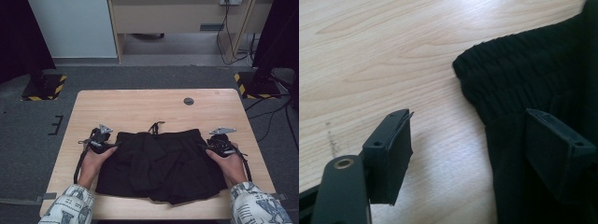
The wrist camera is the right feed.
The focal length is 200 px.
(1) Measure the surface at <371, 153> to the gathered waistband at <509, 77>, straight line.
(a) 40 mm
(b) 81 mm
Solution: (b) 81 mm
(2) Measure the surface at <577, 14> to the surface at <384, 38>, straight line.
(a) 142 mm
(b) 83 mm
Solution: (a) 142 mm
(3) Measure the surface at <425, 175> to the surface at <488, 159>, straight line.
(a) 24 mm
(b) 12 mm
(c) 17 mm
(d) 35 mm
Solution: (d) 35 mm
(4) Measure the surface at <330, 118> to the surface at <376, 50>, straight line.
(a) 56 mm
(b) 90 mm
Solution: (a) 56 mm
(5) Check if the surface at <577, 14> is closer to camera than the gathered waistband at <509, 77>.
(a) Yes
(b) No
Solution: (b) No
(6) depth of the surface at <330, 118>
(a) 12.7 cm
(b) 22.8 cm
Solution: (a) 12.7 cm
